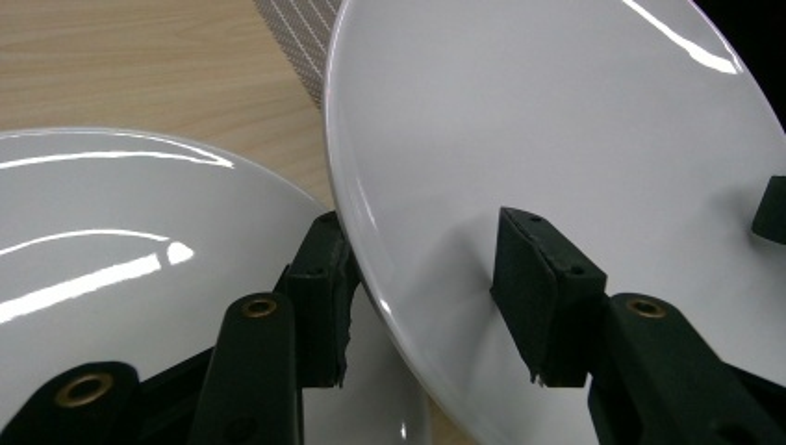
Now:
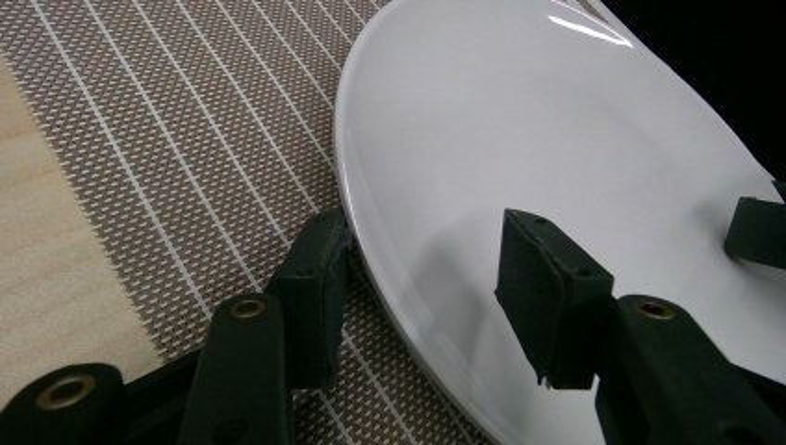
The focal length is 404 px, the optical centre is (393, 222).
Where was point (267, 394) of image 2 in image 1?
on the gripper
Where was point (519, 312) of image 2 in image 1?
on the gripper
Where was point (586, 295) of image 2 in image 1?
on the gripper
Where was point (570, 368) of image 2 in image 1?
on the gripper
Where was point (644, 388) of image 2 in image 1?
on the gripper
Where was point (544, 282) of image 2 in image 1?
on the gripper
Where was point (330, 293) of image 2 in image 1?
on the gripper
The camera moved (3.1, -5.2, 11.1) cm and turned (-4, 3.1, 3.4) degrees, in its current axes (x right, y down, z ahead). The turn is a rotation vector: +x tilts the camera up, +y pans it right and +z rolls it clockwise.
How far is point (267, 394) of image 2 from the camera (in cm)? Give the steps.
Match in image 1: it moves with the camera, so can't triangulate
Depth by eye ~ 5.2 cm
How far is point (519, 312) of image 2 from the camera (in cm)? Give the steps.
Match in image 1: it moves with the camera, so can't triangulate
Depth by eye ~ 8.3 cm
